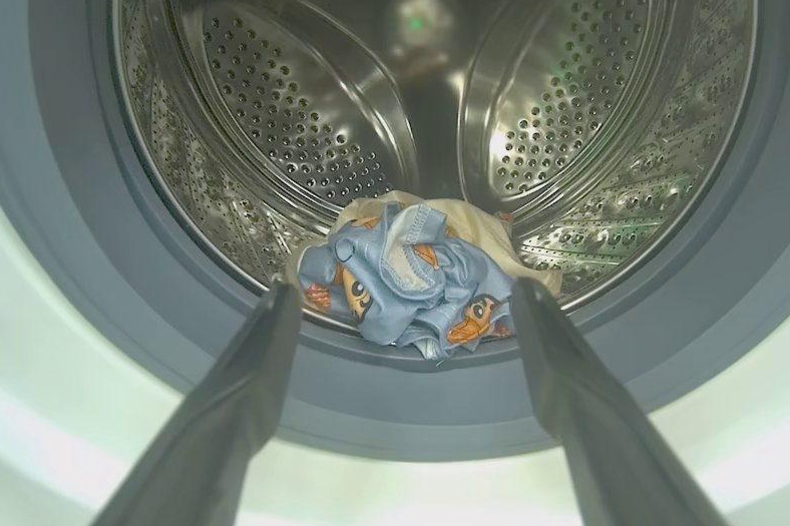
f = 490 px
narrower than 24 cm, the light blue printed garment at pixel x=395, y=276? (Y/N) Y
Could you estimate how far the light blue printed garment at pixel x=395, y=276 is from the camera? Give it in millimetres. 289 mm
